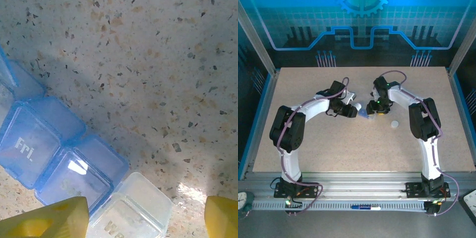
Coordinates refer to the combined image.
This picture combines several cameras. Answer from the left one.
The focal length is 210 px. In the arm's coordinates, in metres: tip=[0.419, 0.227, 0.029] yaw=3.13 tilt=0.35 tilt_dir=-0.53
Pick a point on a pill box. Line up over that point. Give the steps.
Pill box: pixel (51, 153)
Going straight down, the gripper lands at: (146, 206)
Error right in the image ≈ -0.041 m
Error up in the image ≈ 0.024 m
Image right, in the arm's axes = (cos(yaw), sin(yaw)) = (cos(3.13), sin(3.13)) = (-1.000, 0.012)
Image up, in the arm's axes = (-sin(yaw), cos(yaw)) = (-0.012, -1.000)
Move = error right · image right + error up · image up = -0.041 · (-1.000, 0.012) + 0.024 · (-0.012, -1.000) = (0.041, -0.024) m
Goal = tip + move = (0.419, 0.227) + (0.041, -0.024) = (0.460, 0.203) m
Distance to move = √(0.041² + (-0.024)²) = 0.048 m
Lined up to begin with (within 0.02 m)? 0.048 ≥ 0.02, so no
